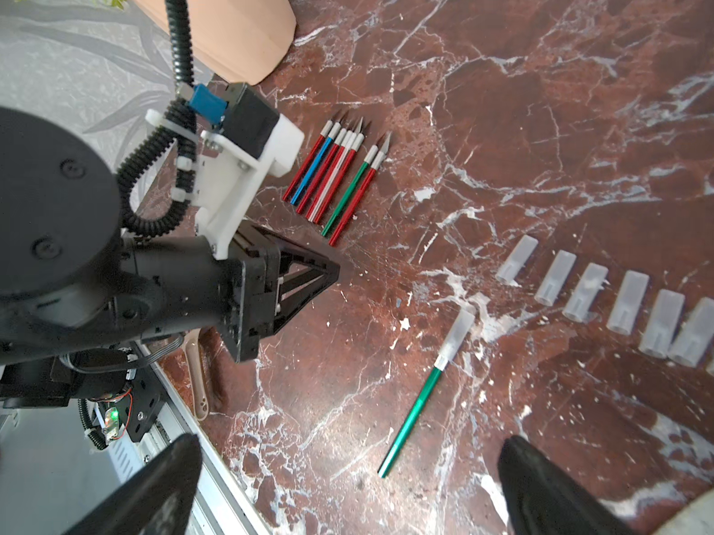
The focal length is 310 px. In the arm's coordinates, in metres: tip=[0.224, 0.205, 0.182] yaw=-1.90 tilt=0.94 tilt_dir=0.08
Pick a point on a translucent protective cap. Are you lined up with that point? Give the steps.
Translucent protective cap: pixel (461, 328)
Where the gripper would land if lowered straight down: (455, 420)
Offset right in the image ≈ 0.014 m
Offset up in the image ≈ 0.064 m
Image right, in the arm's axes = (cos(yaw), sin(yaw)) = (cos(-1.90), sin(-1.90)) = (-0.323, -0.946)
Image up, in the arm's axes = (-sin(yaw), cos(yaw)) = (0.946, -0.323)
Move = offset right · image right + offset up · image up = 0.014 · (-0.323, -0.946) + 0.064 · (0.946, -0.323) = (0.056, -0.034) m
Target = tip + move = (0.224, 0.205) + (0.056, -0.034) = (0.280, 0.171) m
Distance to move = √(0.056² + (-0.034)²) = 0.066 m
Lined up (within 0.02 m)? 0.066 ≥ 0.02, so no
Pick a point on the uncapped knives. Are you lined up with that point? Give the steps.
Uncapped knives: pixel (336, 173)
Where the gripper would land if lowered straight down: (455, 420)
Offset right in the image ≈ -0.108 m
Offset up in the image ≈ 0.251 m
Image right, in the arm's axes = (cos(yaw), sin(yaw)) = (cos(-1.90), sin(-1.90)) = (-0.323, -0.946)
Image up, in the arm's axes = (-sin(yaw), cos(yaw)) = (0.946, -0.323)
Move = offset right · image right + offset up · image up = -0.108 · (-0.323, -0.946) + 0.251 · (0.946, -0.323) = (0.272, 0.021) m
Target = tip + move = (0.224, 0.205) + (0.272, 0.021) = (0.496, 0.226) m
Distance to move = √(0.272² + 0.021²) = 0.273 m
Lined up (within 0.02 m)? 0.273 ≥ 0.02, so no
